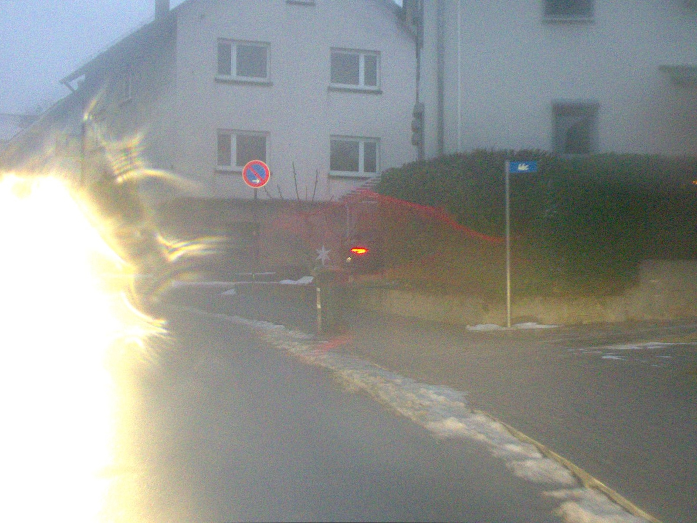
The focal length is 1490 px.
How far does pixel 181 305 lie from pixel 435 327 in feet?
29.9

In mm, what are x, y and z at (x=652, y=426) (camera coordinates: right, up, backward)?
(2207, -1186, -10858)

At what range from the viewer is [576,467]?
30.8 ft

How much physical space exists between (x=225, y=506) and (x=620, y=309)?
13.2m

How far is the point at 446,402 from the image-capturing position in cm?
1313

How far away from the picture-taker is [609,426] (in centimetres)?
1109

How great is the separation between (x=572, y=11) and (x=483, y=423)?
1599 cm

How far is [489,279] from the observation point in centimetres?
2132

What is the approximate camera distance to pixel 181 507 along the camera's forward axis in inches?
333

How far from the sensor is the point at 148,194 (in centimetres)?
4821

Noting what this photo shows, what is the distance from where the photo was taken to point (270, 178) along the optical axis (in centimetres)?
3233

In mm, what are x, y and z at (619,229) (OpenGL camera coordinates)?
(3771, 436, -20764)

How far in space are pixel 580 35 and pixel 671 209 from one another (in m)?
6.39

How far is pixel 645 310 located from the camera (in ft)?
68.3

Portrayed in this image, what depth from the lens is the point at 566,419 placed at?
38.2 feet

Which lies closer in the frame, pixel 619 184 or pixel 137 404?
pixel 137 404

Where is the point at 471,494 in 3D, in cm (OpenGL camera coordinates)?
(74, -140, -903)

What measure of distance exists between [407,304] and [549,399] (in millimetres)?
12051

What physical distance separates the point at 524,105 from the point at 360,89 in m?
24.6

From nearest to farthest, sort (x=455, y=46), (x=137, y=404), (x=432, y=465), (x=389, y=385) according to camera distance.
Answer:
1. (x=432, y=465)
2. (x=137, y=404)
3. (x=389, y=385)
4. (x=455, y=46)

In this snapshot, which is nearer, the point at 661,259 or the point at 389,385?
the point at 389,385

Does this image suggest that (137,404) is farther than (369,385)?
No

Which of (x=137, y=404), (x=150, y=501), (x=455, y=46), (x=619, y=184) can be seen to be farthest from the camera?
(x=455, y=46)
